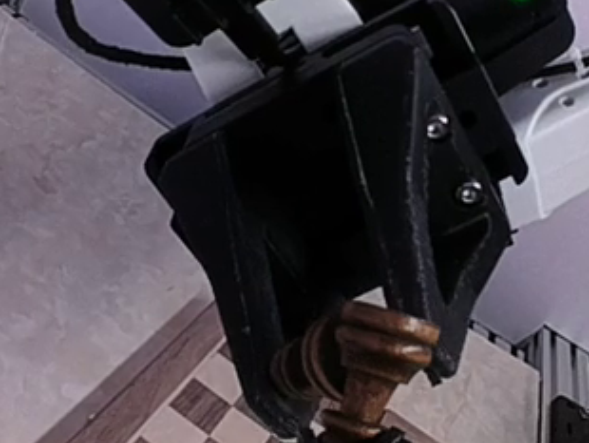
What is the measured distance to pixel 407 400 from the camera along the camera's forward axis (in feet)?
1.73

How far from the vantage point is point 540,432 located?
57.3 cm

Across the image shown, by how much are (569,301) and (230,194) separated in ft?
2.10

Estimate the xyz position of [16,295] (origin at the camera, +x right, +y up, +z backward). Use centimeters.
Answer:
(-18.3, -5.2, -41.7)

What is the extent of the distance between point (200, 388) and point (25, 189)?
0.699 feet

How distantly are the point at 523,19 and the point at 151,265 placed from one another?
352mm

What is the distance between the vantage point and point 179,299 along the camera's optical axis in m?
0.49

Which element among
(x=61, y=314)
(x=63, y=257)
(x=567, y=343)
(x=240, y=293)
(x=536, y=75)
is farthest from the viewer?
(x=567, y=343)

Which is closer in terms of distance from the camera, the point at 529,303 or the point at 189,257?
the point at 189,257

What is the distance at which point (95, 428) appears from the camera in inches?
13.75

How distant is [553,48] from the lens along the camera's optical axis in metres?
0.25

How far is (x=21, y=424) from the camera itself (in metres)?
0.35

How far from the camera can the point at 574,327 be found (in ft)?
2.34

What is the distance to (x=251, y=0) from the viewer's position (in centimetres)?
15.6

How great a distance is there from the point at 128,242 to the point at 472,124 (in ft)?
1.22

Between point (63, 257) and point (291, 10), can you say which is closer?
point (291, 10)

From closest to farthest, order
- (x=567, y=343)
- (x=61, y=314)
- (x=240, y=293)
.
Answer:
1. (x=240, y=293)
2. (x=61, y=314)
3. (x=567, y=343)

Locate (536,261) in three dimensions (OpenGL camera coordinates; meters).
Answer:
(0.259, -0.047, -0.692)

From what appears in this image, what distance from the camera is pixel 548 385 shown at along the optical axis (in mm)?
637

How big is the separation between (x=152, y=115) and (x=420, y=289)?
577 mm

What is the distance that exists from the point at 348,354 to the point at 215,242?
0.06 metres

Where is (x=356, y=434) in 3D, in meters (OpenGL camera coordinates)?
(0.009, -0.031, -0.094)

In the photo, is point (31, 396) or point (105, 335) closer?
point (31, 396)
